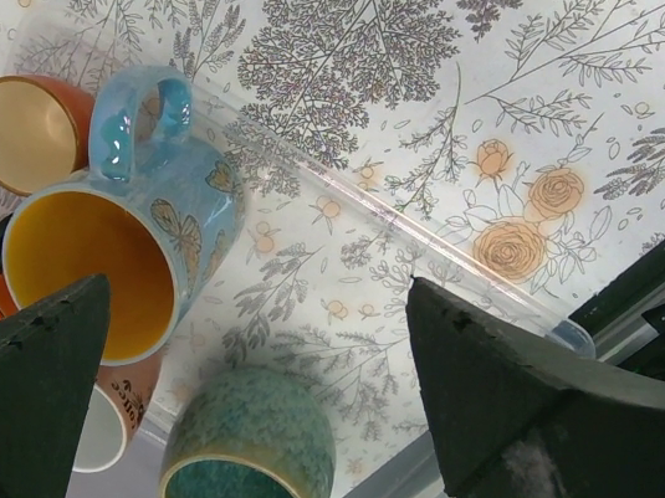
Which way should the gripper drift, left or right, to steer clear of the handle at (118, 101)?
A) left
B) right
B)

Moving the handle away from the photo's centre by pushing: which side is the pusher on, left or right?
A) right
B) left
A)

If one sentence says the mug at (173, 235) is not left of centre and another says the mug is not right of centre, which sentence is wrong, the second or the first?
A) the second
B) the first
B)

